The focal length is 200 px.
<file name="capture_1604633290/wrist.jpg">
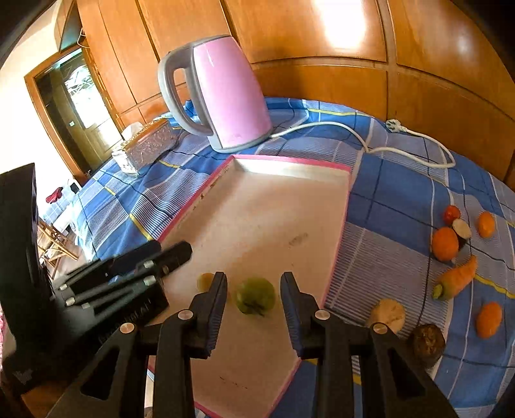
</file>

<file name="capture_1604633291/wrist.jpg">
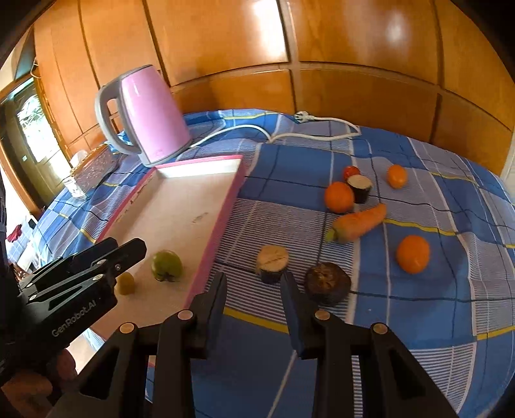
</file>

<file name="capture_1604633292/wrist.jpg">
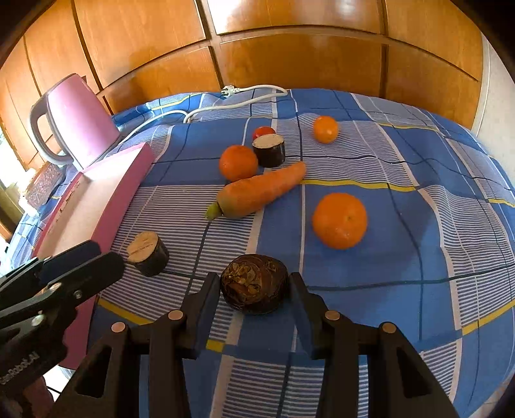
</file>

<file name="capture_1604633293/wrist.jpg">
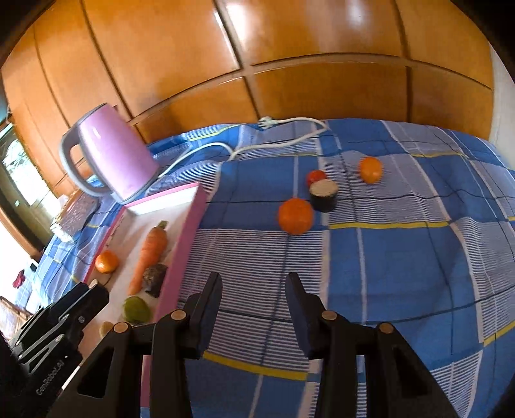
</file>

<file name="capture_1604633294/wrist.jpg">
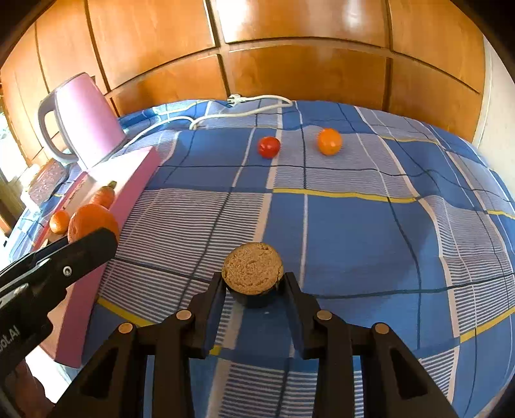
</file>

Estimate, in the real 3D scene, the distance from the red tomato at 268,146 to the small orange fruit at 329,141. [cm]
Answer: 7.6 centimeters
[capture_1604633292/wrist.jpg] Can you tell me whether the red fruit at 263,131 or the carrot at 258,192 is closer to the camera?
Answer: the carrot
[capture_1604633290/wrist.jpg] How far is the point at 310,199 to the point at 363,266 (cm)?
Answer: 10.7 centimeters
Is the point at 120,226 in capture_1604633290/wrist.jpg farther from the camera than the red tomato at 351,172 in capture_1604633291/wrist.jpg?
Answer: yes
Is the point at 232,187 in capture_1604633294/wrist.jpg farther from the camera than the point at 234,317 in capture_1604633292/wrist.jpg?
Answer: yes
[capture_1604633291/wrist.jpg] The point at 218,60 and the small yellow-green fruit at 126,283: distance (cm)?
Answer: 53.2 centimeters
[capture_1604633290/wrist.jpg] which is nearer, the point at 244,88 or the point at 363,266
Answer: the point at 363,266
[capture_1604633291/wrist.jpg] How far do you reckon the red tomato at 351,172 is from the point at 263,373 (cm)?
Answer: 26.6 centimeters
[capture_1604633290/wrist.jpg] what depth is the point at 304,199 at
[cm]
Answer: 24.1 centimeters
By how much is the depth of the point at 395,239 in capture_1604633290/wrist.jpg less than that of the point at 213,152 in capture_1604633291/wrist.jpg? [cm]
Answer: 18.4 centimeters
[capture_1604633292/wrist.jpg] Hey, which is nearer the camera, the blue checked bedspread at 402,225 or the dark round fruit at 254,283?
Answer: the dark round fruit
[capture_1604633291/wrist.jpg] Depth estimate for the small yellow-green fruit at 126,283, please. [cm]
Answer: 17.5 centimeters
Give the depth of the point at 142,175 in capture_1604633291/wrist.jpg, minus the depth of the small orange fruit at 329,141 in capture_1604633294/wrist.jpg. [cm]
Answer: 18.0 centimeters
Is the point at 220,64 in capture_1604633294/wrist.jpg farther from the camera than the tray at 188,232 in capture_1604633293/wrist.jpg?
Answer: yes
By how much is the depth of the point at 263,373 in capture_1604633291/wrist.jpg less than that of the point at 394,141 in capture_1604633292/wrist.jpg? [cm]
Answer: 8.0 centimeters
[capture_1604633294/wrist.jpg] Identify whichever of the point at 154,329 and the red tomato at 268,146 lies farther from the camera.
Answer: the red tomato at 268,146
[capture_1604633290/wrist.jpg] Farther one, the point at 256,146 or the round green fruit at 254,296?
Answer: the point at 256,146
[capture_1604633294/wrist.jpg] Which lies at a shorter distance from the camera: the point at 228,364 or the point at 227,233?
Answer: the point at 228,364
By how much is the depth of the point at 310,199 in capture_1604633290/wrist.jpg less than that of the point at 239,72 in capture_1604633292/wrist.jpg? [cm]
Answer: 10.9 centimeters
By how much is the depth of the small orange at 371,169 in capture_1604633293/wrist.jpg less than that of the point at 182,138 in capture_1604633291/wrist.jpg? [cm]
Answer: 18.6 centimeters
